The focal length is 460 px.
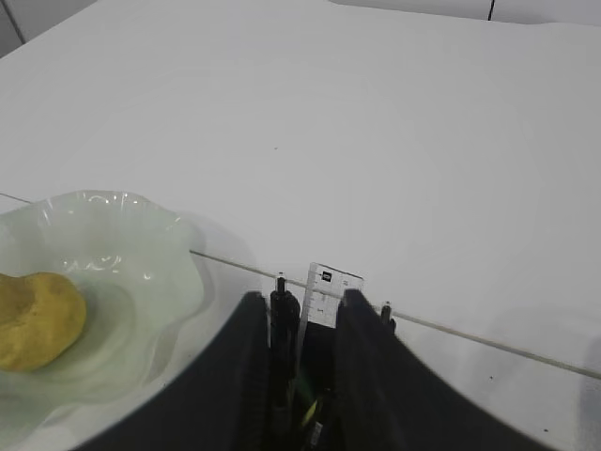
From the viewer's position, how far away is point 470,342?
1.176ft

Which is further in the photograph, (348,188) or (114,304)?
(348,188)

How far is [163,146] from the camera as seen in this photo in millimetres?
555

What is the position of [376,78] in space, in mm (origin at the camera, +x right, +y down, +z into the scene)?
(102, -178, 638)

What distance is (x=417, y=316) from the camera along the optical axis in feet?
1.236

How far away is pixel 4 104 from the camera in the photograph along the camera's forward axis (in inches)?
25.30

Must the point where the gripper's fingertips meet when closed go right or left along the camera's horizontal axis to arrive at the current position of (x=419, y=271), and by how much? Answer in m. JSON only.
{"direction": "right", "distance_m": 0.104}

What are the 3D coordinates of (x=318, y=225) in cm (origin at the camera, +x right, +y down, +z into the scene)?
(1.6, 1.8, 45.1)

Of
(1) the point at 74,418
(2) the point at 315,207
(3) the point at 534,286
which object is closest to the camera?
(1) the point at 74,418

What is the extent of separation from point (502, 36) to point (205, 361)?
2.462 ft

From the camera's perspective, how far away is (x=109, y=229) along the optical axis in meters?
0.417

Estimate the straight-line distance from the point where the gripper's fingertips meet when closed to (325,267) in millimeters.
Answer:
120

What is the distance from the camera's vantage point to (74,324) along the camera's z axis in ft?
1.142

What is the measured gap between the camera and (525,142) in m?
0.523

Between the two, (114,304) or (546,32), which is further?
(546,32)

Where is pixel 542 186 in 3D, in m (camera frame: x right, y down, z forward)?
(0.244, -0.021, 0.472)

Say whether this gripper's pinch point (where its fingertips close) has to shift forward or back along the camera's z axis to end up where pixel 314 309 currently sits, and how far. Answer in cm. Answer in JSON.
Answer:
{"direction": "forward", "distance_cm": 12.7}

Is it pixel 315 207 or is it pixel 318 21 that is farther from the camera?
pixel 318 21

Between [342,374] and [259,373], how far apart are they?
0.062 ft

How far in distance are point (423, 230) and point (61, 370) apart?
1.077ft

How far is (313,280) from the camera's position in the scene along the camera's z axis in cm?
24.3

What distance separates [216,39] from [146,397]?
0.575m

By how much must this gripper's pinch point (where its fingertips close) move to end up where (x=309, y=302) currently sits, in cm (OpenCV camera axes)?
(0.5, 2.5, 12.6)

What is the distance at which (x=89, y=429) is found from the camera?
327 mm

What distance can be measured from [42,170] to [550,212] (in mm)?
547

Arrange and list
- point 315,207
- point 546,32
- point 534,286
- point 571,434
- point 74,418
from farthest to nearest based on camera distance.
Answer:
point 546,32 > point 315,207 > point 534,286 > point 74,418 > point 571,434

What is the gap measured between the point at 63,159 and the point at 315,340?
0.429 meters
